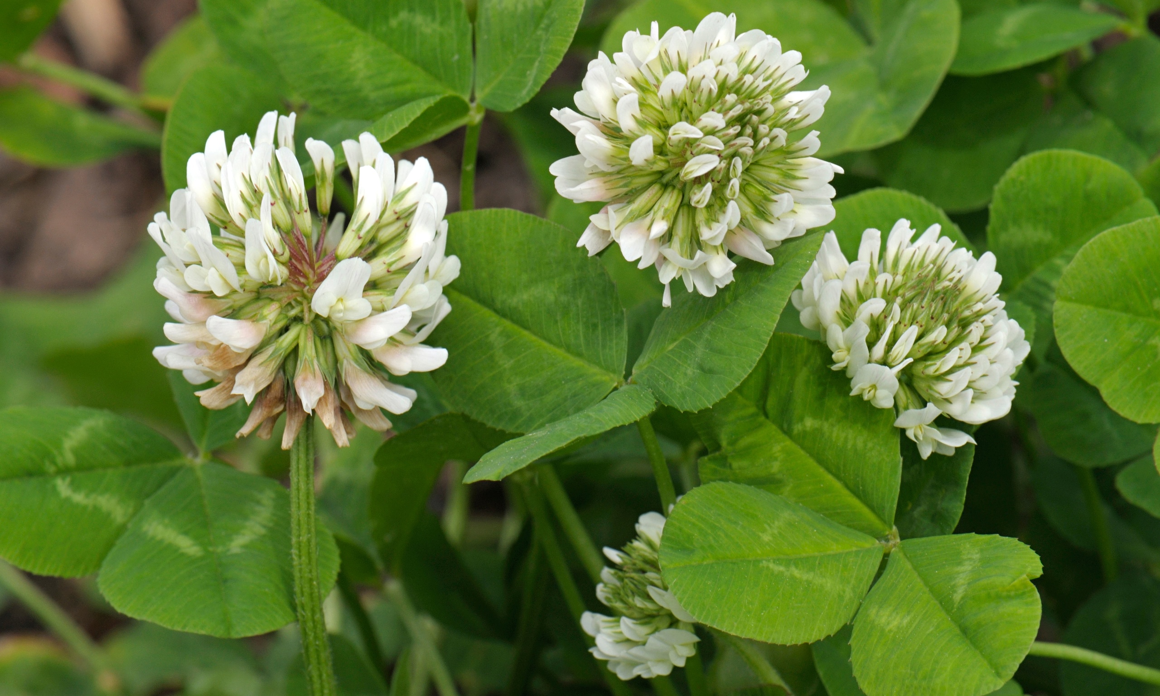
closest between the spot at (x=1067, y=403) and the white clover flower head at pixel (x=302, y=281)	the white clover flower head at pixel (x=302, y=281)
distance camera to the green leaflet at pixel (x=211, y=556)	4 in
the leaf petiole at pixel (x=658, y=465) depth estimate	4 in
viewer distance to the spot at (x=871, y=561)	4 in
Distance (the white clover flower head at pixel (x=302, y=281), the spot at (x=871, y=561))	2 in
